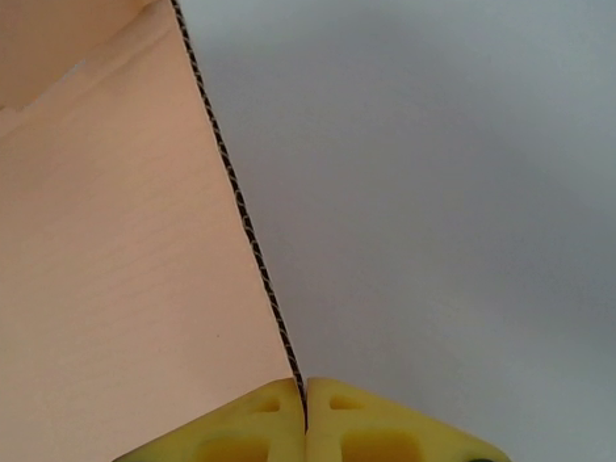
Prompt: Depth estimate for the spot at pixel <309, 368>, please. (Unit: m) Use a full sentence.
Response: The distance between the lens and the spot at pixel <309, 368> is 0.187 m.

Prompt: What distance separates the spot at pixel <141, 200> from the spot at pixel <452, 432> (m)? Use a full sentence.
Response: A straight line from the spot at pixel <141, 200> to the spot at pixel <452, 432> would be 0.146 m long.

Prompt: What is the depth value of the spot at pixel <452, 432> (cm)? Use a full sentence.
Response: The camera sees the spot at pixel <452, 432> at a depth of 7.3 cm.

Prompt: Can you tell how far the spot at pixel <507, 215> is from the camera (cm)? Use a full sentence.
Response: Seen from the camera, the spot at pixel <507, 215> lies at a depth of 18.4 cm.

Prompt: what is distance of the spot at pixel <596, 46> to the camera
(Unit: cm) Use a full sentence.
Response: Looking through the camera, the spot at pixel <596, 46> is about 18.7 cm away.

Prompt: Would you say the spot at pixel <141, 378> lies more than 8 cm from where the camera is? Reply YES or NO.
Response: YES.

